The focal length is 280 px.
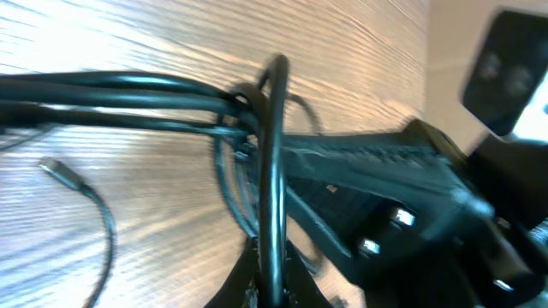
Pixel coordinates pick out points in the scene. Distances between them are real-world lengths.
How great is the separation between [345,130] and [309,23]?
182 mm

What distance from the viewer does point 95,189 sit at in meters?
0.22

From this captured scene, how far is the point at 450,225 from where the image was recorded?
0.10 m

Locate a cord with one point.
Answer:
(276, 154)

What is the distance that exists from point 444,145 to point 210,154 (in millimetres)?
220

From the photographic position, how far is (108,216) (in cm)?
22.9

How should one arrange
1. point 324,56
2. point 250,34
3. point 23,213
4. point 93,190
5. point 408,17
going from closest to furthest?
1. point 23,213
2. point 93,190
3. point 250,34
4. point 324,56
5. point 408,17

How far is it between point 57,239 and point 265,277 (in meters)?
0.22

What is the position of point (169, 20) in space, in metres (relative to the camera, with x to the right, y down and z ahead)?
(-0.097, -0.124, 0.256)

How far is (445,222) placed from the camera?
10.3 cm

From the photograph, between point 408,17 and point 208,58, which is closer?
point 208,58

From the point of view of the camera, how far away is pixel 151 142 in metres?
0.25

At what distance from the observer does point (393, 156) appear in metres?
0.12

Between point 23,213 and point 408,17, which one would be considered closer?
point 23,213

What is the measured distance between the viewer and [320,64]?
16.54 inches

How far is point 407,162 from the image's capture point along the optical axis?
11.2 cm

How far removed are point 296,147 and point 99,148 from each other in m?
0.18

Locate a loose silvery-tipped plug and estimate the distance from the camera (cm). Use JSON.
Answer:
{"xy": [51, 167], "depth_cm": 20.1}

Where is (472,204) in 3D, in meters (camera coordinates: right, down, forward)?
(0.071, 0.018, 0.100)
